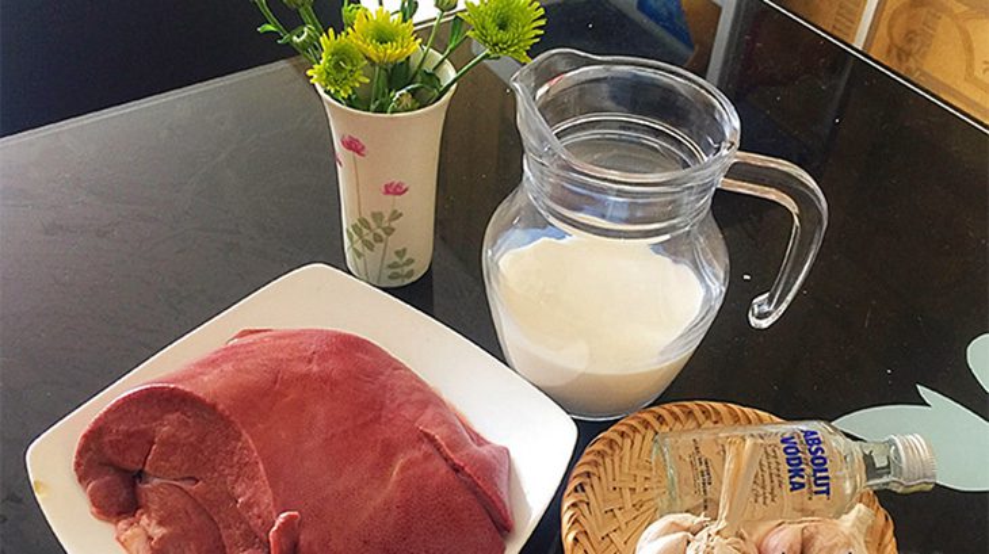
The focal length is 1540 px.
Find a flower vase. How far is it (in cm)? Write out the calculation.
Location: (389, 186)
Endpoints: (384, 286), (413, 56)
Size in the image = sqrt((413 - 384)^2 + (286 - 56)^2) = 232 px
Actual size: about 10.4 cm
Distance = focal length * actual size / size in the image = 1540 * 10.4 / 232 = 69.0 cm
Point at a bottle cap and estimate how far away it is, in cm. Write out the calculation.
Location: (912, 463)
Endpoints: (907, 435), (916, 491)
Size in the image = sqrt((916 - 907)^2 + (491 - 435)^2) = 57 px
Actual size: about 2.2 cm
Distance = focal length * actual size / size in the image = 1540 * 2.2 / 57 = 59.4 cm
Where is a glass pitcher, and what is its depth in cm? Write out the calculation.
Location: (626, 228)
Endpoints: (580, 417), (664, 65)
Size in the image = sqrt((664 - 580)^2 + (417 - 65)^2) = 362 px
Actual size: about 15.2 cm
Distance = focal length * actual size / size in the image = 1540 * 15.2 / 362 = 64.7 cm
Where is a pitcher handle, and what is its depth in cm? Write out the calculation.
Location: (802, 232)
Endpoints: (775, 159), (778, 318)
Size in the image = sqrt((778 - 775)^2 + (318 - 159)^2) = 159 px
Actual size: about 6.6 cm
Distance = focal length * actual size / size in the image = 1540 * 6.6 / 159 = 63.9 cm
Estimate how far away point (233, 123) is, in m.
0.82
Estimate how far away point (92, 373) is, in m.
0.69
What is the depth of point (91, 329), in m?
0.70
